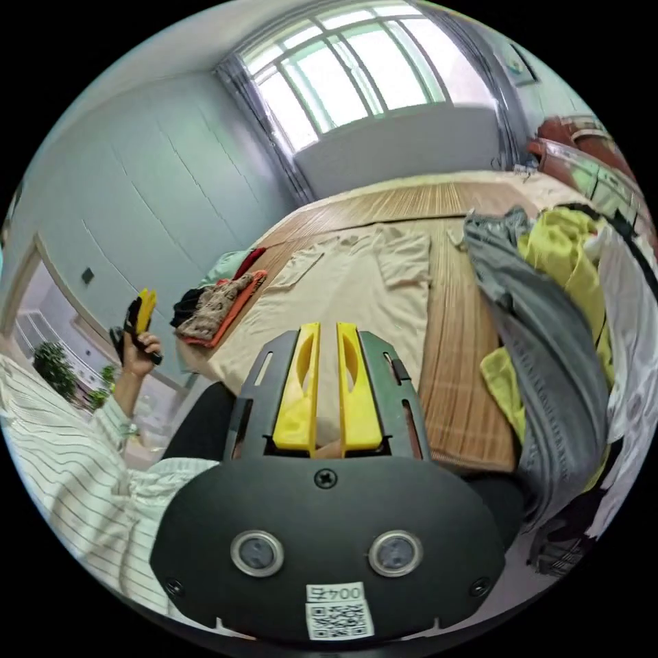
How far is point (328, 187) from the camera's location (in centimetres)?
200.6

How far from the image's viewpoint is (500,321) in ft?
0.893

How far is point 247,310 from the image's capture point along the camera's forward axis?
2.363 ft

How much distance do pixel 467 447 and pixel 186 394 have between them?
84.88 inches

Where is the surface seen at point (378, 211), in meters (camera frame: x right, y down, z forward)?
(0.254, -0.633, 0.861)

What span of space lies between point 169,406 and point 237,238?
201.5 cm

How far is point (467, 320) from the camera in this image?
1.093ft

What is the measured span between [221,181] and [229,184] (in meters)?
0.101

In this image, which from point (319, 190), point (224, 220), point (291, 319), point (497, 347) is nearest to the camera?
point (497, 347)

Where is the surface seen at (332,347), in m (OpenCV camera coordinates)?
(0.006, 0.033, 0.421)

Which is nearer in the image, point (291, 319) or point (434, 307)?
point (434, 307)

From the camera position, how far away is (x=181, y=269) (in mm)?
1421

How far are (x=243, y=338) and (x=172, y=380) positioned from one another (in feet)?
4.977

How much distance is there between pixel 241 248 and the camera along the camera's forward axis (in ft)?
6.327

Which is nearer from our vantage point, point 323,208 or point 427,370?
point 427,370

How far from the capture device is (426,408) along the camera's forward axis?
0.888 feet

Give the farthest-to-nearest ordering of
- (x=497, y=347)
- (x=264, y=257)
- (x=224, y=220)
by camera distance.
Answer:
1. (x=224, y=220)
2. (x=264, y=257)
3. (x=497, y=347)

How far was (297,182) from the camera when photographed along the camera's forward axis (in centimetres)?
205.9

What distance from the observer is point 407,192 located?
0.950 m

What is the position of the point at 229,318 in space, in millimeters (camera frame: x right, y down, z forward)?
(-405, -59, 708)

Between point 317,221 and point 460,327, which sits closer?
point 460,327

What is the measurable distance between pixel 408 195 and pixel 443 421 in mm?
1185

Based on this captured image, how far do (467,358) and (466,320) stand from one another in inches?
3.65
